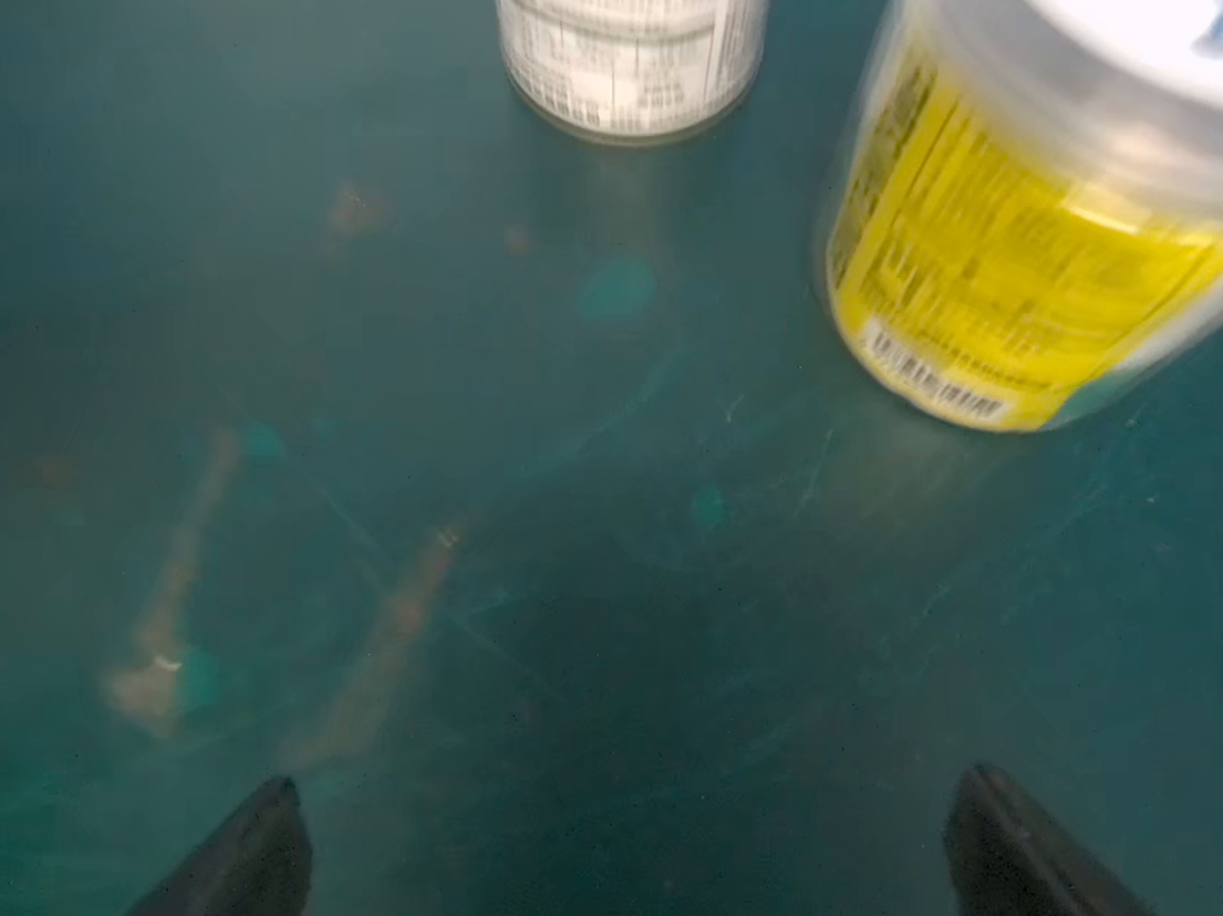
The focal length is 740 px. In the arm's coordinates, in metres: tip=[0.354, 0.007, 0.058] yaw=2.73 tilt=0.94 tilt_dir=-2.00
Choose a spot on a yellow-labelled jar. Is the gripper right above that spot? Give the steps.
Yellow-labelled jar: at (1159, 126)
Going straight down, the gripper lands at: (609, 826)
Error right in the picture ≈ 0.074 m
Error up in the picture ≈ 0.081 m
Picture right, in the arm's axes = (cos(yaw), sin(yaw)) = (cos(2.73), sin(2.73)) = (-0.916, 0.400)
Picture up, in the arm's axes = (-sin(yaw), cos(yaw)) = (-0.400, -0.916)
Move = error right · picture right + error up · picture up = 0.074 · (-0.916, 0.400) + 0.081 · (-0.400, -0.916) = (-0.100, -0.045) m
Target = tip + move = (0.354, 0.007) + (-0.100, -0.045) = (0.254, -0.038) m
Length of the move = √((-0.100)² + (-0.045)²) = 0.110 m
Lined up (within 0.02 m)? 0.110 ≥ 0.02, so no
